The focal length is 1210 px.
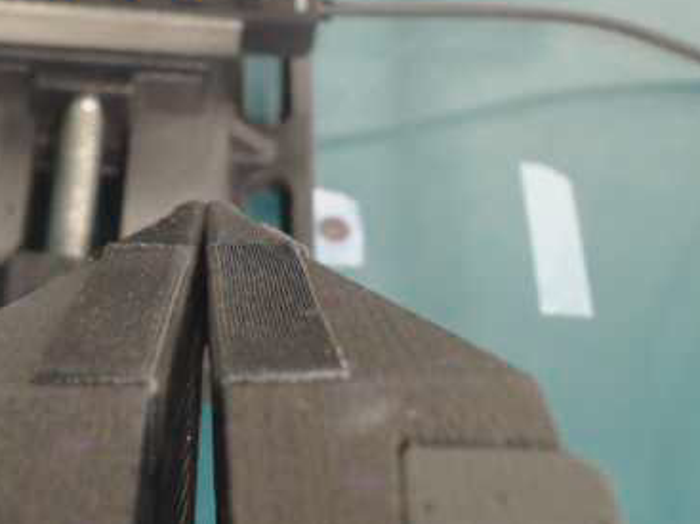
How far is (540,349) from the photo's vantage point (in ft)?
1.330

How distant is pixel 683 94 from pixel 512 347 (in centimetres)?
13.5

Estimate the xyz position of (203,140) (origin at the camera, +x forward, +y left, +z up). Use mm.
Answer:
(389, 47, 39)

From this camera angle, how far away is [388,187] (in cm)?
42.6

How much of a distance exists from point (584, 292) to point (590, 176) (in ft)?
0.158

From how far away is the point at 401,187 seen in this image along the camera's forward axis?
427 millimetres

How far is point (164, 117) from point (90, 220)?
4.4 centimetres

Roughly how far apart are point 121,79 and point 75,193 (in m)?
0.043

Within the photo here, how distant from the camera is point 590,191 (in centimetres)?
44.0

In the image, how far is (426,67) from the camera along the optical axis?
0.456m

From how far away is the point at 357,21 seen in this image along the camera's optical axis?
0.463 m

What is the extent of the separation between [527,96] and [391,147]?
0.194 feet

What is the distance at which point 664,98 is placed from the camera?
1.536 feet

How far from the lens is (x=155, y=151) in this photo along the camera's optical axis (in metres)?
0.381

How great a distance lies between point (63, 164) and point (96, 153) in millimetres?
11

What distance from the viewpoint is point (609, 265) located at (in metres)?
0.426

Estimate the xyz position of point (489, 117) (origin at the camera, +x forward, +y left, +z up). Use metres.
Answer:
(0.449, -0.051, 0.053)

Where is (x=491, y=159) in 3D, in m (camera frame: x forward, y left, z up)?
(0.440, -0.050, 0.037)
